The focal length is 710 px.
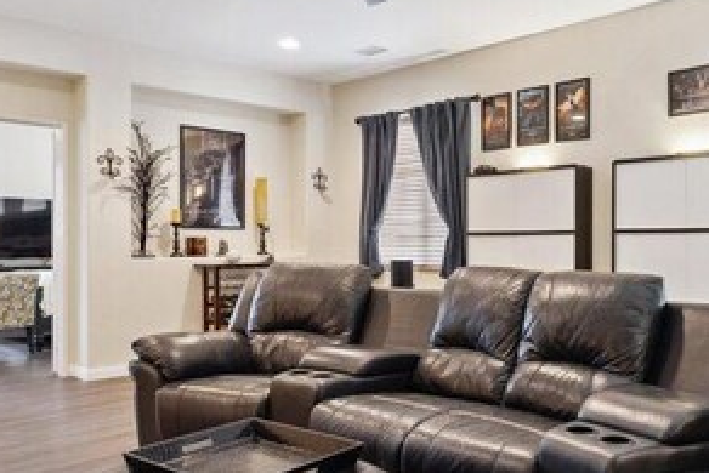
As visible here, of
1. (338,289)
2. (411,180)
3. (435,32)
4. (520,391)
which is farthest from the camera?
(411,180)

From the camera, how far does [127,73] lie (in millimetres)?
6708

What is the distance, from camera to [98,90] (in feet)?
21.5

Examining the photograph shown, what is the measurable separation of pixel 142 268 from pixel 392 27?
3.07 m

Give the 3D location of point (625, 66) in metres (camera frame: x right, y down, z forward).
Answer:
(2.02, -1.27, 5.08)

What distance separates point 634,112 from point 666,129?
0.31 meters

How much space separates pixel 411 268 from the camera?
6573 millimetres

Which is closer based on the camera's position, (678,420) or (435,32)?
(678,420)

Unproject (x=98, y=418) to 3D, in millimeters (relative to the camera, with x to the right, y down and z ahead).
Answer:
(-1607, 1194, 5019)

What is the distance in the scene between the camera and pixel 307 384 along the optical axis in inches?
121

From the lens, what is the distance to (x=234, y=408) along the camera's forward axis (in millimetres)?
3332

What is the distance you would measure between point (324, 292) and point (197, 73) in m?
3.85

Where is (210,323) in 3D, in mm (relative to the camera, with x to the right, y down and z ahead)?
(-1287, 831, 7067)

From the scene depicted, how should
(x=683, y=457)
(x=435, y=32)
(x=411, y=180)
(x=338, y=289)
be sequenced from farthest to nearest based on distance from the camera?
1. (x=411, y=180)
2. (x=435, y=32)
3. (x=338, y=289)
4. (x=683, y=457)

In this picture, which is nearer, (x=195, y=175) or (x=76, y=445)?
(x=76, y=445)

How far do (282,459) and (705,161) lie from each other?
139 inches

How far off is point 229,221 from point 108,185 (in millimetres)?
1301

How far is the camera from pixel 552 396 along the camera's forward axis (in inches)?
103

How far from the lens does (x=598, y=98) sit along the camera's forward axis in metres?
5.25

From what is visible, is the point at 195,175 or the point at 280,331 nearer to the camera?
the point at 280,331

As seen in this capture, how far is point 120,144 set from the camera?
6701 mm

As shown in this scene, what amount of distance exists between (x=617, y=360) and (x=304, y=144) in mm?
5692

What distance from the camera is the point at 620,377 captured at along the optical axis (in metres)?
2.49
